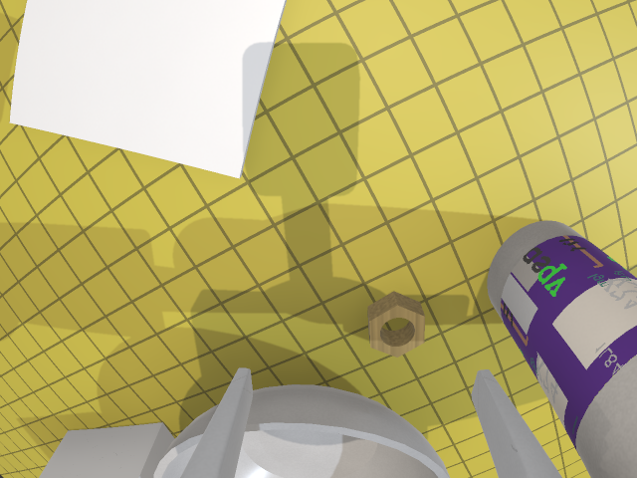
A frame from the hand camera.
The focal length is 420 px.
(1) Next, the distance between the nut at pixel x=401, y=336 and the spot at pixel x=255, y=236. (in cm) Tell me briefly.
Solution: Looks like 6.3 centimetres.
(2) Range to the nut at pixel x=401, y=336? (in cm) Tell me briefly.
Solution: The nut at pixel x=401, y=336 sits about 14.8 centimetres away.
(3) For my depth test, please say which of the bottle at pixel x=618, y=360 and the spot at pixel x=91, y=31 is the farther object. Tell me briefly.
Solution: The spot at pixel x=91, y=31 is the farther one.
(4) What is the depth value of the bowl at pixel x=317, y=446? (in cm) Tell me briefly.
Solution: Maybe 17.2 centimetres.
(5) Estimate the distance between the camera and the spot at pixel x=585, y=137. (in cm) Tell me briefly.
Solution: Roughly 12.2 centimetres from the viewpoint.
